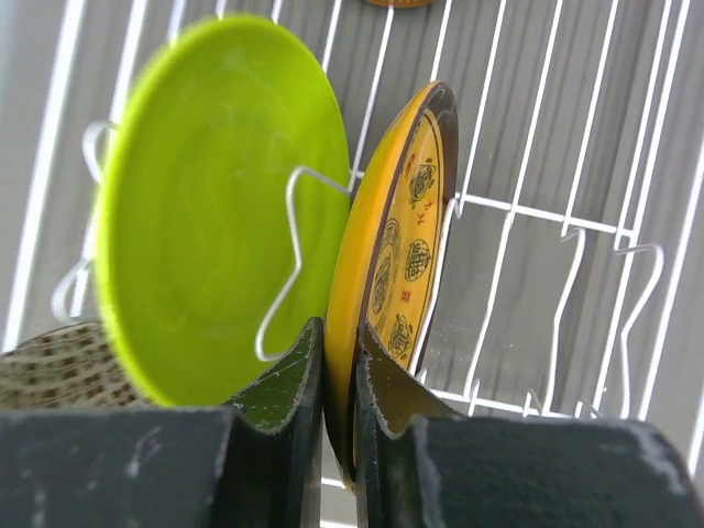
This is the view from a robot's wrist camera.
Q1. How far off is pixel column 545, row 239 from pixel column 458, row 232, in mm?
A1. 54 mm

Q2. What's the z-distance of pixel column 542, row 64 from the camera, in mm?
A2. 254 mm

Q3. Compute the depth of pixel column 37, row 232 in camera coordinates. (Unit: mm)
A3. 247 mm

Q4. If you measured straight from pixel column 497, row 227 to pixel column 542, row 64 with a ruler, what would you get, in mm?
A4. 101 mm

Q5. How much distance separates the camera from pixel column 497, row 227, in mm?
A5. 257 mm

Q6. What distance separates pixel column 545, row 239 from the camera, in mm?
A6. 259 mm

